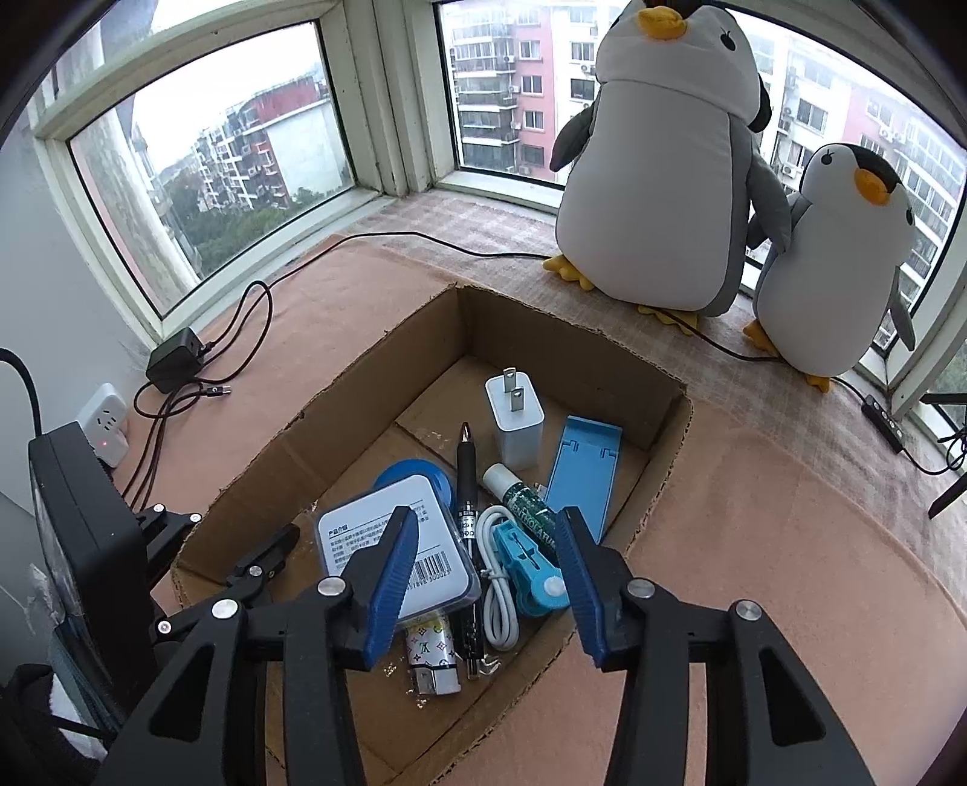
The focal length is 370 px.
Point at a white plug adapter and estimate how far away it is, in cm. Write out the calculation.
Position in the image: (514, 423)
Endpoints: (495, 423), (544, 413)
Apparent span = sqrt((544 - 495)**2 + (423 - 413)**2) = 50 px
True span ~ 2.5 cm
Depth = focal length * true span / apparent span = 370 * 2.5 / 50 = 18.5 cm
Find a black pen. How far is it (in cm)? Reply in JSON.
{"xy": [466, 483], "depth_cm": 20.9}
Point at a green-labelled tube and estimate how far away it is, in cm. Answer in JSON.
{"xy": [526, 498], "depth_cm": 19.1}
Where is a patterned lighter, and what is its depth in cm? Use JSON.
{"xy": [429, 652], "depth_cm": 15.5}
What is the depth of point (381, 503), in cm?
17.8
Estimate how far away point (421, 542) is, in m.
0.165
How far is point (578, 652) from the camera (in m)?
0.166
